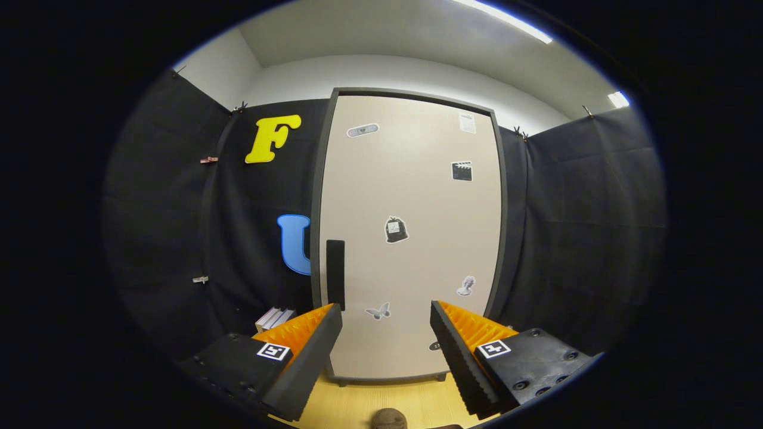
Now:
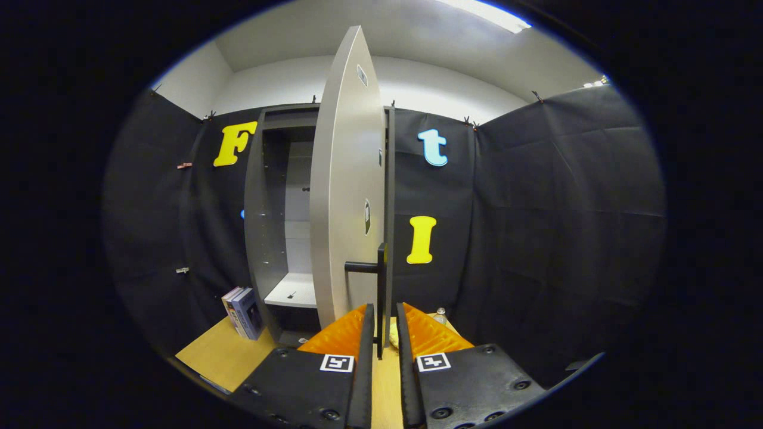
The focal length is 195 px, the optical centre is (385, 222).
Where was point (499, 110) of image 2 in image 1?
[543, 122]
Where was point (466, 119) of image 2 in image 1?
[516, 129]
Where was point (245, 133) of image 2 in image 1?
[285, 127]
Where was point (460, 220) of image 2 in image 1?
[513, 234]
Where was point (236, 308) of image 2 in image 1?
hidden
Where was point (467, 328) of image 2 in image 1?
hidden
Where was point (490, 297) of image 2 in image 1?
[537, 311]
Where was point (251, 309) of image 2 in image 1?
hidden
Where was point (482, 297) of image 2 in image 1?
[529, 311]
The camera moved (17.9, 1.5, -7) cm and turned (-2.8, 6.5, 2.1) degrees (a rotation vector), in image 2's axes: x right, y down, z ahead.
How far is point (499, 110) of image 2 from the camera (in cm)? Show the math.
In image 1: (543, 122)
Lens distortion: too large to triangulate
Depth ≈ 112.7 cm
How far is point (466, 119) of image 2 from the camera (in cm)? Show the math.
In image 1: (516, 129)
Lens distortion: too large to triangulate
Depth ≈ 104.5 cm
